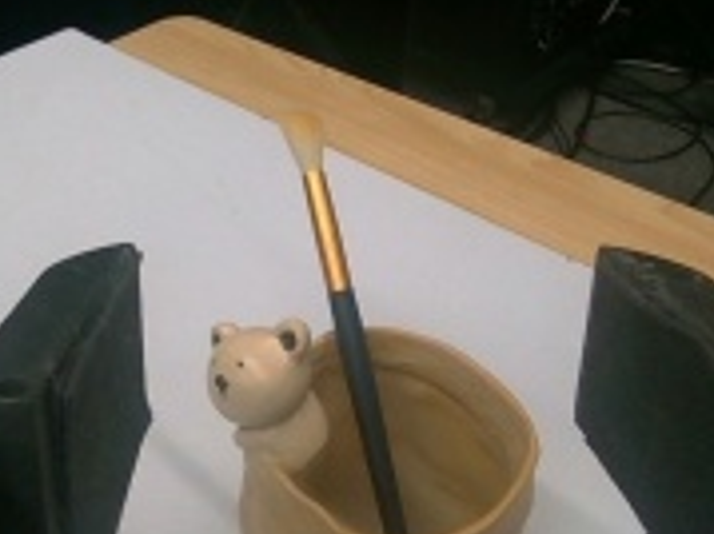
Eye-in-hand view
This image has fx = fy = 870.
1. Say the depth of the spot at pixel [165, 348].
361 mm
2. What distance separates the brush at [349, 324] from the spot at pixel [572, 265]?
183 mm
3. Tell me the distance from the camera to the spot at pixel [456, 257].
406 mm
4. Depth reading at the brush at [349, 324]?
246 mm
5. Measure the straight-line distance from the spot at pixel [5, 229] to the spot at pixel [309, 488].
239 mm
